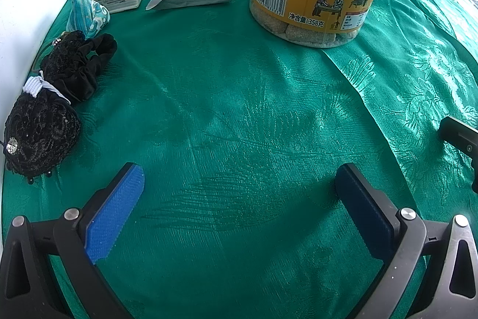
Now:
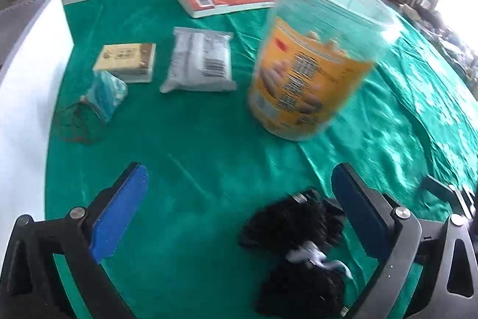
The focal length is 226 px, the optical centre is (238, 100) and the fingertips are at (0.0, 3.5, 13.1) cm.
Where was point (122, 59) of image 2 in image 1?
out of view
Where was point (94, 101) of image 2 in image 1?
[70, 28]
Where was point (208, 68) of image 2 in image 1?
out of view
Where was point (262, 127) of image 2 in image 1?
[270, 33]
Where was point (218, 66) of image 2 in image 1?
out of view
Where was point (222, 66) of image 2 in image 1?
out of view
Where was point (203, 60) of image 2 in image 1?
out of view
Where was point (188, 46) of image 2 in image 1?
out of view
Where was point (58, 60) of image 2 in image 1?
[46, 11]
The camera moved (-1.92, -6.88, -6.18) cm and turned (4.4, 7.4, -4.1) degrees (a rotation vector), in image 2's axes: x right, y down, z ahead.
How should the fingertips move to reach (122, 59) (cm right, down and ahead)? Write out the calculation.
Same point in image 1: out of view, so can't triangulate
Depth ≈ 24.8 cm
Right of the camera ≈ -14.3 cm
Down from the camera ≈ -5.0 cm
Offset = (right, down, depth) - fingertips = (-14.3, -5.0, 24.8) - (0.0, 3.5, 13.1) = (-14.3, -8.5, 11.7) cm
Between the fingers? no
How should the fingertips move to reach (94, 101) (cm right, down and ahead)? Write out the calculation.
Same point in image 1: (70, 28)
Lens distortion: too large to triangulate
Depth ≈ 21.8 cm
Right of the camera ≈ -16.4 cm
Down from the camera ≈ 0.1 cm
Offset = (right, down, depth) - fingertips = (-16.4, 0.1, 21.8) - (0.0, 3.5, 13.1) = (-16.4, -3.4, 8.7) cm
Between the fingers? no
